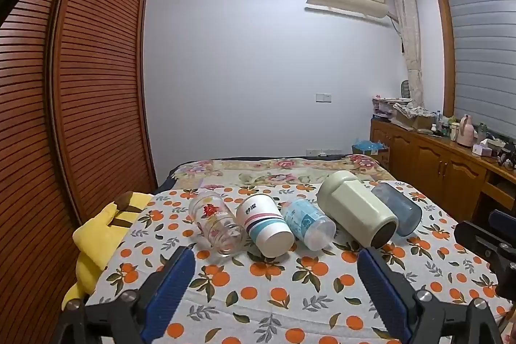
Question: What's the z-distance of the blue label located at column 308, row 223 from the camera? Reply in plain English.
Answer: Roughly 315 mm.

Question: Which is the more distant of the wooden sideboard located at column 442, row 161 and the yellow plush toy located at column 98, row 237? Reply in plain English.
Answer: The wooden sideboard is deeper.

Question: which is deeper the orange-print cloth located at column 279, row 310 or the large cream mug located at column 359, row 214
Reply in plain English.
Answer: The large cream mug is further away.

Question: How far away from the viewer does the white striped paper cup located at column 265, row 225 sit? Reply in plain English.
Answer: 304 mm or so.

Question: Not the length, the width: how wide is the large cream mug located at column 359, row 214? Reply in plain English.
Answer: Something like 74 mm.

Question: What is the direct line distance between the wooden sideboard located at column 442, row 161 and the yellow plush toy located at column 98, row 237? Reply in plain English.
Answer: Straight line: 1932 mm.

